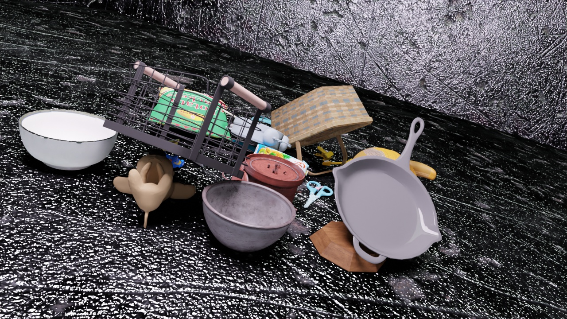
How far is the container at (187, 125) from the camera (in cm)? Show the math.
Edge pixels: (123, 93), (252, 145)
Real span parallel to the image plane ≈ 23.4 cm
Span in the image = sqrt((252 - 123)^2 + (145 - 93)^2) = 139 px
Focal length ≈ 410 px
Depth = focal length * real span / span in the image = 410 * 23.4 / 139 = 69.0 cm
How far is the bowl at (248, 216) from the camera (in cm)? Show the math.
Edge pixels: (203, 213), (295, 213)
Real span parallel to the image plane ≈ 14.3 cm
Span in the image = 295 - 203 = 92 px
Depth = focal length * real span / span in the image = 410 * 14.3 / 92 = 63.7 cm
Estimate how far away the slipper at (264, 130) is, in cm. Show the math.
Edge pixels: (232, 121), (291, 141)
Real span parallel to the image plane ≈ 18.2 cm
Span in the image = sqrt((291 - 232)^2 + (141 - 121)^2) = 62 px
Depth = focal length * real span / span in the image = 410 * 18.2 / 62 = 120.4 cm
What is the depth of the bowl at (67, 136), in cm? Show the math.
Edge pixels: (19, 134), (117, 134)
Real span parallel to the image plane ≈ 17.1 cm
Span in the image = 117 - 19 = 98 px
Depth = focal length * real span / span in the image = 410 * 17.1 / 98 = 71.5 cm
